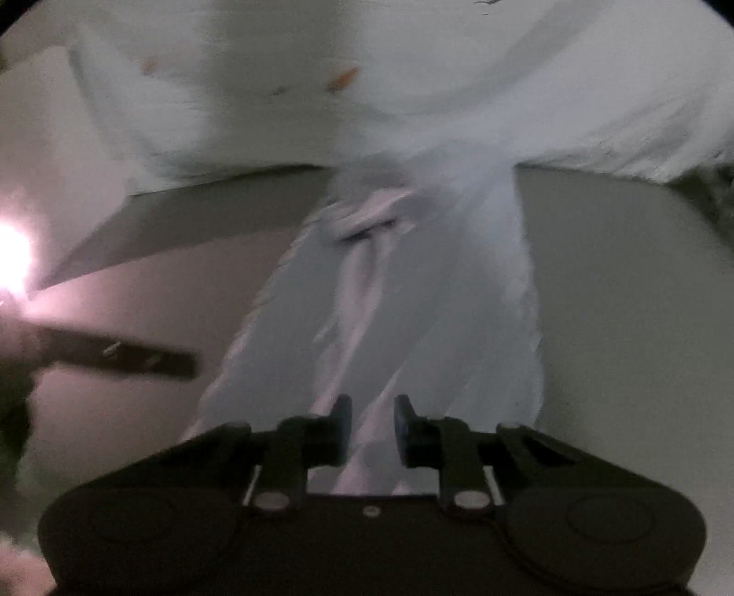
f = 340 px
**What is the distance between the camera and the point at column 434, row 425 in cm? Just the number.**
9.2

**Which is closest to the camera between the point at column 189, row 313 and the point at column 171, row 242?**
point at column 189, row 313

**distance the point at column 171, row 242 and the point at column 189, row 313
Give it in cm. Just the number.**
18.8

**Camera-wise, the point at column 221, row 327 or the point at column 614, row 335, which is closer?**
point at column 614, row 335

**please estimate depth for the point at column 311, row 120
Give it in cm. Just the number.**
47.2

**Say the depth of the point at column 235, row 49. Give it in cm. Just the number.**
39.7

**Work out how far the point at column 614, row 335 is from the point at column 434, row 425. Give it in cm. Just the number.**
21.5

